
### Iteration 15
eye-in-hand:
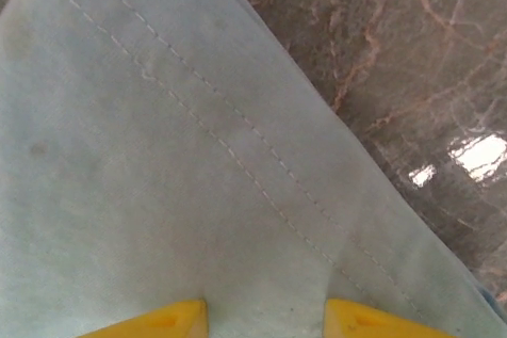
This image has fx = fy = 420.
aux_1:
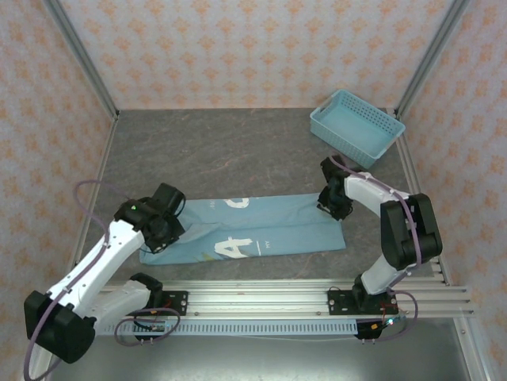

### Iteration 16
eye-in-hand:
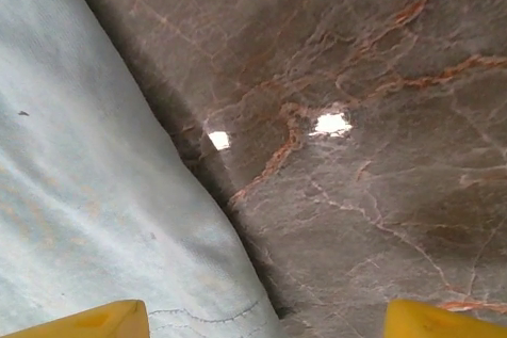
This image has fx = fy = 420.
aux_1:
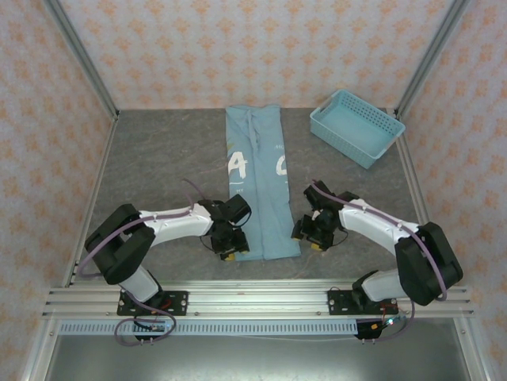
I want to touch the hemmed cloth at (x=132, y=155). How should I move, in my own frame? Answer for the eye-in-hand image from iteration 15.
left 2.8 cm; up 3.6 cm; forward 0.9 cm

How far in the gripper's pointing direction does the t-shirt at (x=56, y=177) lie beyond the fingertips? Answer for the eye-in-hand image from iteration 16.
~3.4 cm

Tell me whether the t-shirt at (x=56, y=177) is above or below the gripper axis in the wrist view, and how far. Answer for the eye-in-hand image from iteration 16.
up 1.8 cm

